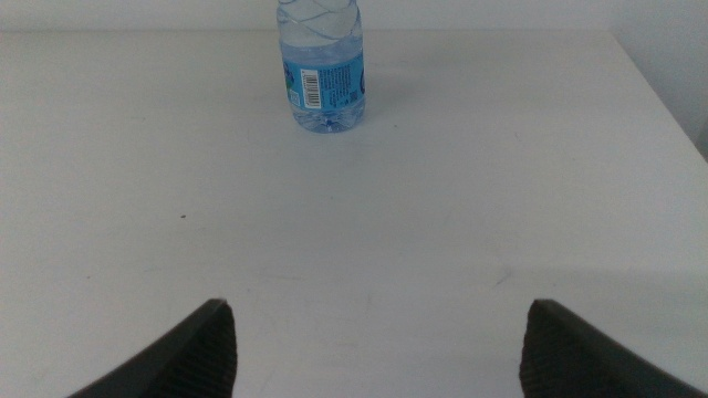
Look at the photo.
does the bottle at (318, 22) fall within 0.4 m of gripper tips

yep

